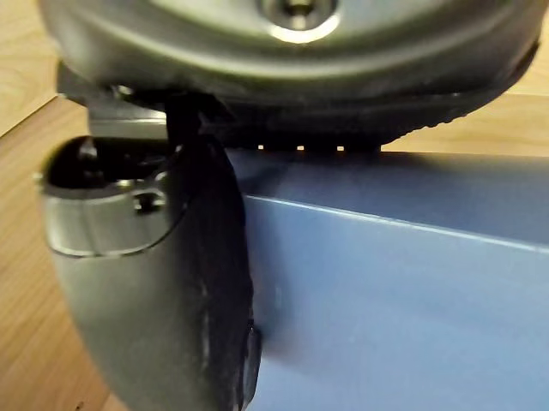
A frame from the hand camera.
Operator: Tell me the distance between the camera and point (231,371).
a) 69 millimeters
b) 120 millimeters
c) 40 millimeters
Robot: a
Operator: Estimate the camera's range to point (456,216).
a) 42 millimeters
b) 136 millimeters
c) 92 millimeters
d) 62 millimeters
Robot: d
Operator: For the log: distance between point (343,391) and point (335,118)?
a) 146 millimeters
b) 91 millimeters
c) 235 millimeters
Robot: b
